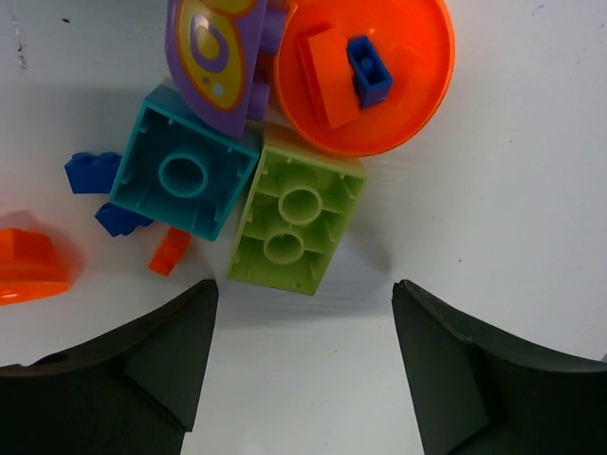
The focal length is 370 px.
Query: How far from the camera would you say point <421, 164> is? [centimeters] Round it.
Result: 13 centimeters
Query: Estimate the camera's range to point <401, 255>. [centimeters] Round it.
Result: 15 centimeters
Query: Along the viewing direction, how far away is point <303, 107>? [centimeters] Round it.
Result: 10 centimeters
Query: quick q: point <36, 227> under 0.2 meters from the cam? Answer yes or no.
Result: yes
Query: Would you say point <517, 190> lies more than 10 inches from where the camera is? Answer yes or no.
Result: no
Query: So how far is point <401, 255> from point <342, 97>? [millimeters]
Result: 76 millimeters
